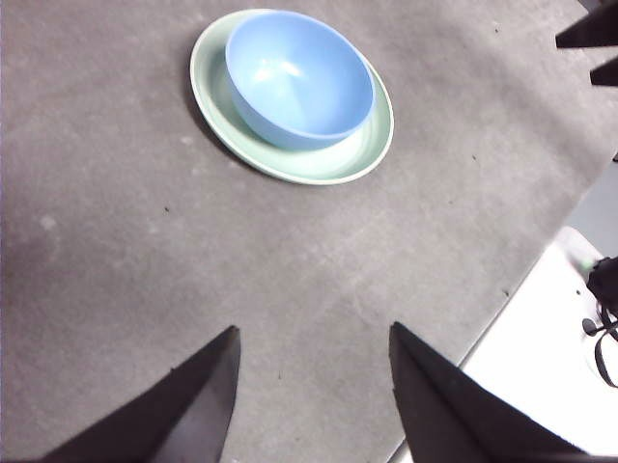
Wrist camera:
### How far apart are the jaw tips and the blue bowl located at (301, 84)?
Roughly 37.9 centimetres

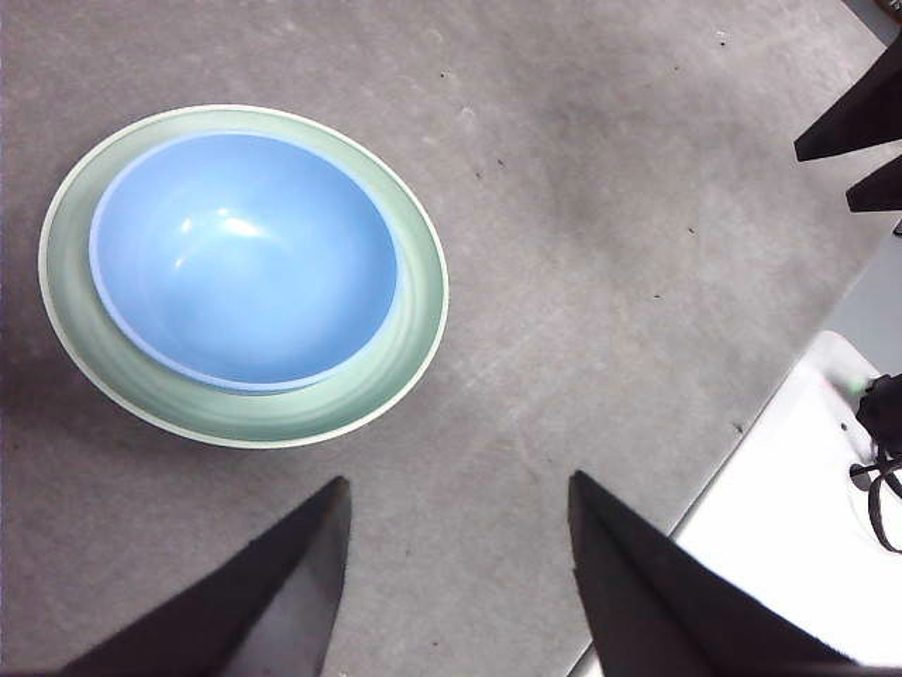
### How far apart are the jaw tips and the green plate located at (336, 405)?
Roughly 20.8 centimetres

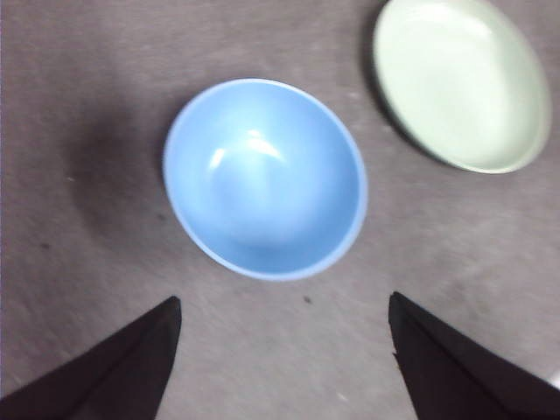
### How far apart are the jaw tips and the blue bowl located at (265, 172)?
Roughly 19.8 centimetres

